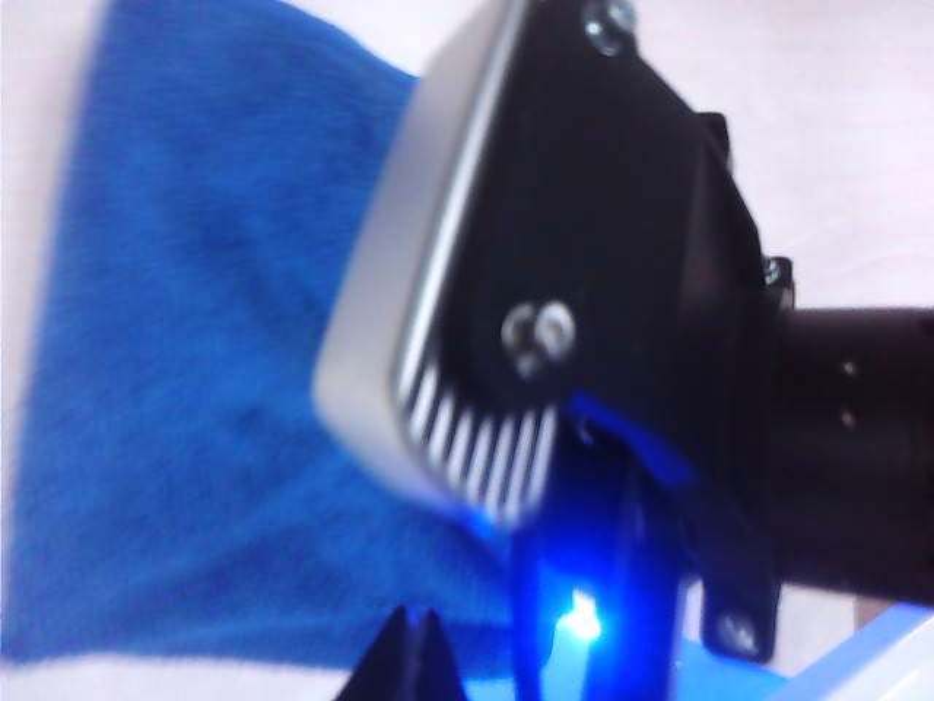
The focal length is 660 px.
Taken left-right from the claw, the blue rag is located 6.3 centimeters left.
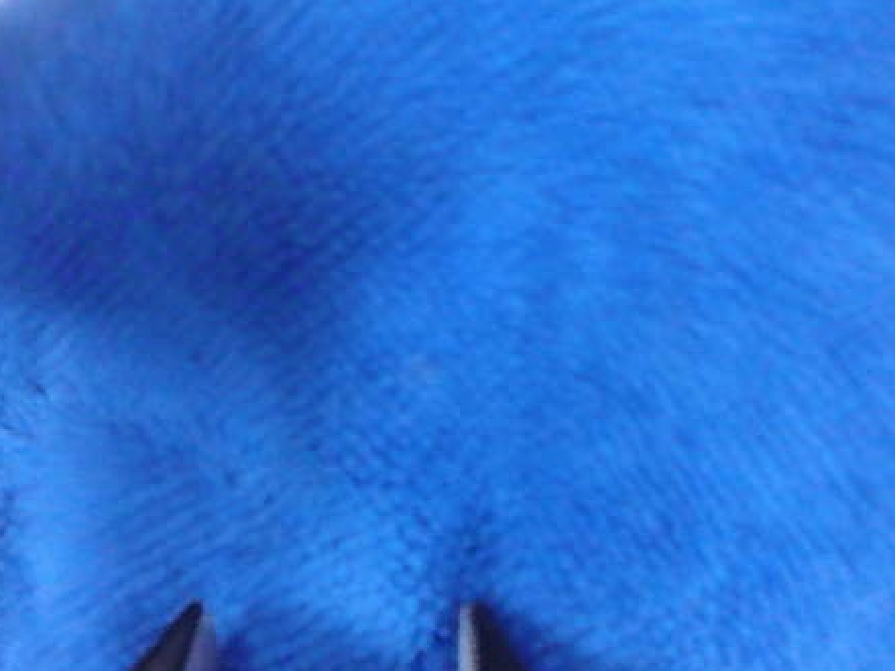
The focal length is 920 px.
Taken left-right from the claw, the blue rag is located 1.7 centimeters right.
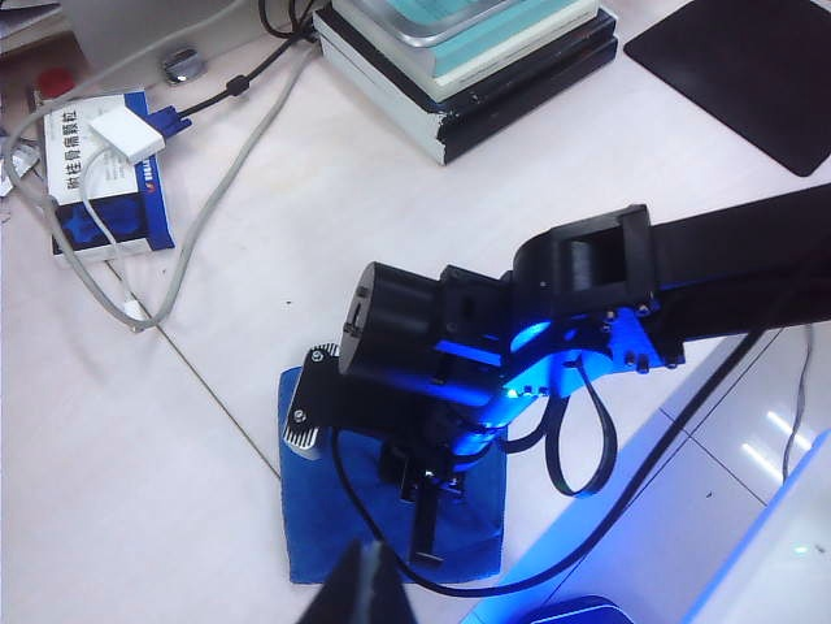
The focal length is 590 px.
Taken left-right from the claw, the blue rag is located 7.1 centimeters left.
